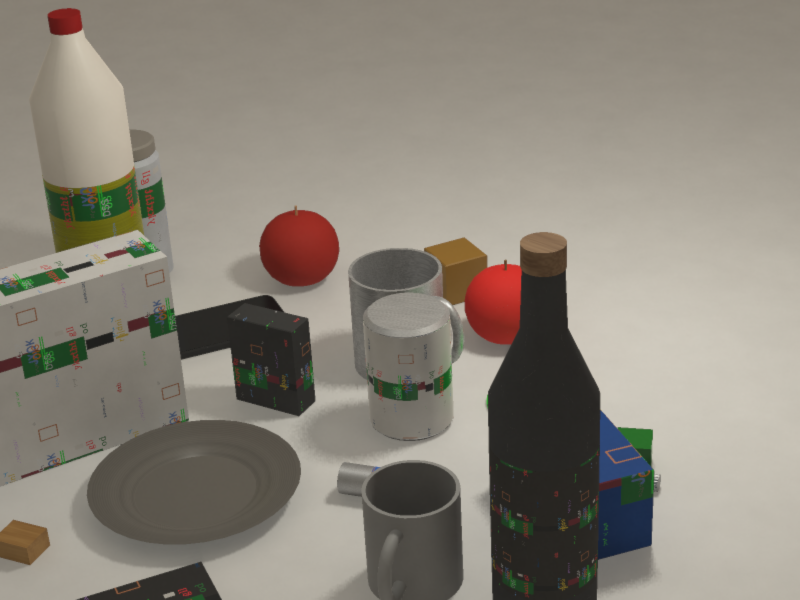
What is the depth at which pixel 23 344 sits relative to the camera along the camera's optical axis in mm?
1255

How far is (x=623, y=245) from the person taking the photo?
1.633m

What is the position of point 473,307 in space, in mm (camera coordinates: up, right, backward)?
(-7, 69, -1435)

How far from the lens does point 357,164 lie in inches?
73.02

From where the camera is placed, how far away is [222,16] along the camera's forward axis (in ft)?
7.806

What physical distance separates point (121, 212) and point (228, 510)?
36.9 centimetres

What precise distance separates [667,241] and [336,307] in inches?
14.45

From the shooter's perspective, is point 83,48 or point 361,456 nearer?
point 361,456

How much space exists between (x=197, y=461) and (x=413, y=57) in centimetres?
100.9

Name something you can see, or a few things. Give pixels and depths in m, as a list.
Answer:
- box (271, 359): 1.354 m

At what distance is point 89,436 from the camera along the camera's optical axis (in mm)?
1324

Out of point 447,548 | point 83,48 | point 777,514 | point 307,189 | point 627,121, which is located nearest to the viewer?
point 447,548

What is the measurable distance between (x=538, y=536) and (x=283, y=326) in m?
0.376

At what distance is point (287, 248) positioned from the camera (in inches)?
60.64

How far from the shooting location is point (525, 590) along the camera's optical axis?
3.522ft

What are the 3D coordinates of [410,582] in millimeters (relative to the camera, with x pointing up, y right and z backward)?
(-206, 8, -1123)

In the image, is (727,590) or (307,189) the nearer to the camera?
(727,590)

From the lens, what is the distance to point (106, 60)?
2227 mm
